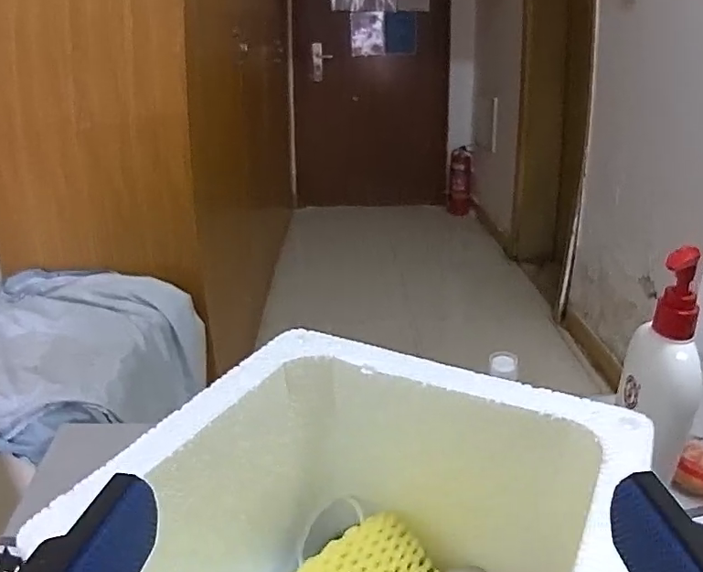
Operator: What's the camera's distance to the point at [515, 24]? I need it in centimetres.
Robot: around 260.7 centimetres
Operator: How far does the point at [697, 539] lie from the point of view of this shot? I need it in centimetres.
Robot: around 7.6 centimetres
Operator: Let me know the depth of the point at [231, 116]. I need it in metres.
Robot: around 1.694 metres
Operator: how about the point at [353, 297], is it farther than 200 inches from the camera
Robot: no
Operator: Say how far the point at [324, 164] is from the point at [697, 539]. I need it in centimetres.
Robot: around 380.6 centimetres
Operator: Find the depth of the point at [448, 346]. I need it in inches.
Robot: around 82.9 inches
